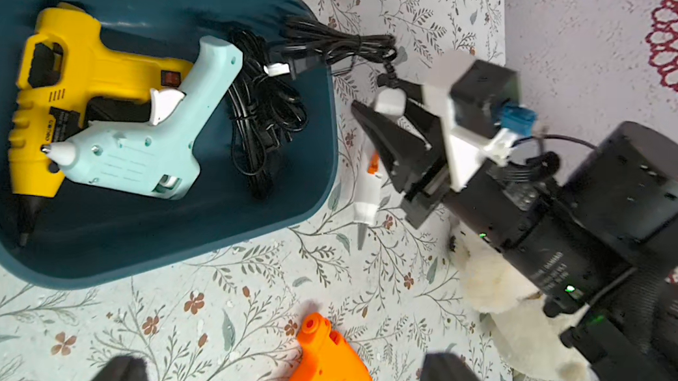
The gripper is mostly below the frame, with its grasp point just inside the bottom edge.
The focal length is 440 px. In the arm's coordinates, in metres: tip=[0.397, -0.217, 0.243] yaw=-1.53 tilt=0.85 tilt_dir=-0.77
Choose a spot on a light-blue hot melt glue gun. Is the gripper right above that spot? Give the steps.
Light-blue hot melt glue gun: pixel (127, 157)
Going straight down, the gripper lands at: (61, 244)
Offset right in the image ≈ 0.023 m
Offset up in the image ≈ 0.049 m
Image right, in the arm's axes = (cos(yaw), sin(yaw)) = (cos(-1.53), sin(-1.53)) = (0.041, -0.999)
Image up, in the arm's axes = (-sin(yaw), cos(yaw)) = (0.999, 0.041)
Move = offset right * image right + offset up * image up = 0.023 * (0.041, -0.999) + 0.049 * (0.999, 0.041) = (0.050, -0.021) m
Goal = tip + move = (0.397, -0.217) + (0.050, -0.021) = (0.447, -0.238) m
Distance to move = sqrt(0.050^2 + (-0.021)^2) = 0.054 m
Lined up (within 0.02 m)? 0.054 >= 0.02, so no
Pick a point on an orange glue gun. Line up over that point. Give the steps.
Orange glue gun: pixel (332, 365)
Going straight down, the gripper lands at: (61, 244)
Offset right in the image ≈ 0.223 m
Offset up in the image ≈ -0.125 m
Image right, in the arm's axes = (cos(yaw), sin(yaw)) = (cos(-1.53), sin(-1.53)) = (0.041, -0.999)
Image up, in the arm's axes = (-sin(yaw), cos(yaw)) = (0.999, 0.041)
Move = offset right * image right + offset up * image up = 0.223 * (0.041, -0.999) + (-0.125) * (0.999, 0.041) = (-0.116, -0.228) m
Goal = tip + move = (0.397, -0.217) + (-0.116, -0.228) = (0.281, -0.445) m
Distance to move = sqrt((-0.116)^2 + (-0.228)^2) = 0.256 m
Lined up to begin with (within 0.02 m)? 0.256 >= 0.02, so no
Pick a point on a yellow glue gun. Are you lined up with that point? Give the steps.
Yellow glue gun: pixel (71, 70)
Going straight down, the gripper lands at: (61, 244)
Offset right in the image ≈ -0.003 m
Offset up in the image ≈ 0.096 m
Image right, in the arm's axes = (cos(yaw), sin(yaw)) = (cos(-1.53), sin(-1.53)) = (0.041, -0.999)
Image up, in the arm's axes = (-sin(yaw), cos(yaw)) = (0.999, 0.041)
Move = offset right * image right + offset up * image up = -0.003 * (0.041, -0.999) + 0.096 * (0.999, 0.041) = (0.096, 0.007) m
Goal = tip + move = (0.397, -0.217) + (0.096, 0.007) = (0.493, -0.210) m
Distance to move = sqrt(0.096^2 + 0.007^2) = 0.096 m
Lined up (within 0.02 m)? 0.096 >= 0.02, so no
